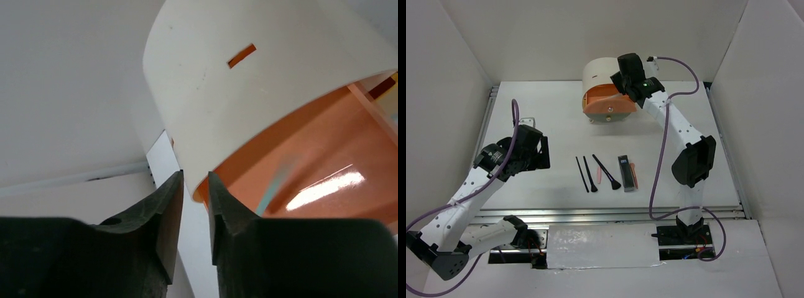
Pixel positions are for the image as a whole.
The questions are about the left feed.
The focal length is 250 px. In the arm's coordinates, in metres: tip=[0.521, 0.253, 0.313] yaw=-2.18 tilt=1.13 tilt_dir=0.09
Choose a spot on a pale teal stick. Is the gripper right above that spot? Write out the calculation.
Pale teal stick: at (273, 185)
Going straight down, the gripper lands at: (295, 161)
Error right in the image: about -0.020 m
Error up in the image: about -0.025 m
Image right, in the arm's axes = (cos(yaw), sin(yaw)) = (cos(-2.18), sin(-2.18)) = (-0.572, -0.820)
Image up, in the arm's axes = (-sin(yaw), cos(yaw)) = (0.820, -0.572)
Move = error right * image right + error up * image up = -0.020 * (-0.572, -0.820) + (-0.025) * (0.820, -0.572) = (-0.009, 0.031) m
Goal = tip + move = (0.521, 0.253) + (-0.009, 0.031) = (0.512, 0.284) m
Length of the move = sqrt((-0.009)^2 + 0.031^2) = 0.032 m
Lined up (within 0.02 m)? 0.032 >= 0.02, so no
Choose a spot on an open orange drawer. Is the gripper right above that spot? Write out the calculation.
Open orange drawer: at (311, 155)
Going straight down, the gripper lands at: (295, 161)
Error right in the image: about 0.014 m
Error up in the image: about 0.008 m
Image right, in the arm's axes = (cos(yaw), sin(yaw)) = (cos(-2.18), sin(-2.18)) = (-0.572, -0.820)
Image up, in the arm's axes = (-sin(yaw), cos(yaw)) = (0.820, -0.572)
Move = error right * image right + error up * image up = 0.014 * (-0.572, -0.820) + 0.008 * (0.820, -0.572) = (-0.001, -0.016) m
Goal = tip + move = (0.521, 0.253) + (-0.001, -0.016) = (0.520, 0.237) m
Length of the move = sqrt((-0.001)^2 + (-0.016)^2) = 0.016 m
Lined up (within 0.02 m)? 0.016 < 0.02, so yes
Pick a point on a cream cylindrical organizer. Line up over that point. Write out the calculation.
Cream cylindrical organizer: at (248, 80)
Going straight down, the gripper lands at: (295, 161)
Error right in the image: about 0.003 m
Error up in the image: about 0.063 m
Image right, in the arm's axes = (cos(yaw), sin(yaw)) = (cos(-2.18), sin(-2.18)) = (-0.572, -0.820)
Image up, in the arm's axes = (-sin(yaw), cos(yaw)) = (0.820, -0.572)
Move = error right * image right + error up * image up = 0.003 * (-0.572, -0.820) + 0.063 * (0.820, -0.572) = (0.050, -0.038) m
Goal = tip + move = (0.521, 0.253) + (0.050, -0.038) = (0.571, 0.215) m
Length of the move = sqrt(0.050^2 + (-0.038)^2) = 0.063 m
Lined up before moving (within 0.02 m)? 0.063 >= 0.02, so no
